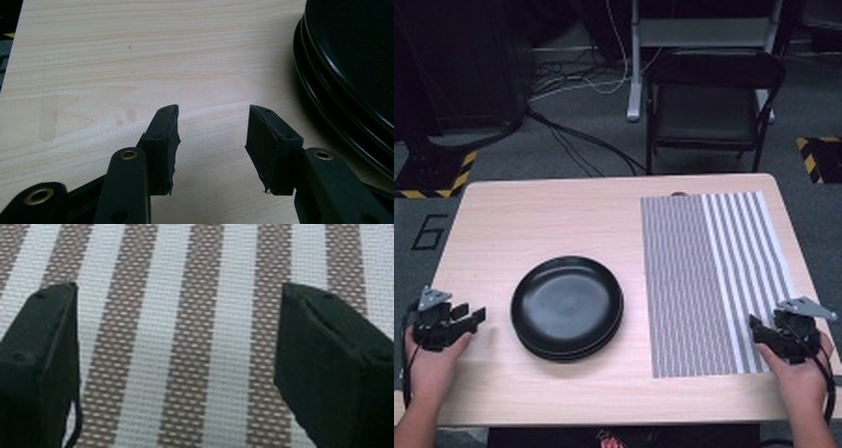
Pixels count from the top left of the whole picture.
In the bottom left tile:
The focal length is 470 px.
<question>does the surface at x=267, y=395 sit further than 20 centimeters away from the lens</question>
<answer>no</answer>
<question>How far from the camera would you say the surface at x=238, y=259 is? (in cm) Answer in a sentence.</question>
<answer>The depth of the surface at x=238, y=259 is 15.6 centimeters.</answer>
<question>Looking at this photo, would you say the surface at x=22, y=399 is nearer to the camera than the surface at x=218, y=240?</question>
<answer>yes</answer>
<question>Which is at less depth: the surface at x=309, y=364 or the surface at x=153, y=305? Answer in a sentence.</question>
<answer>Comparing the surface at x=309, y=364 with the surface at x=153, y=305, the nearer to the camera is the surface at x=309, y=364.</answer>
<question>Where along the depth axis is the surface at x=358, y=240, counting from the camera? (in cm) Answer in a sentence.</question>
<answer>From where the picture was taken, the surface at x=358, y=240 is about 16.3 centimeters away.</answer>
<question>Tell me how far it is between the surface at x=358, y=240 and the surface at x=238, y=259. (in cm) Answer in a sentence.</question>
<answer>The actual distance between the surface at x=358, y=240 and the surface at x=238, y=259 is close to 4.2 centimeters.</answer>
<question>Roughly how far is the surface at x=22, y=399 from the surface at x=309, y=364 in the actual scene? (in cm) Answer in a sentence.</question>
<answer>The actual distance between the surface at x=22, y=399 and the surface at x=309, y=364 is close to 4.9 centimeters.</answer>
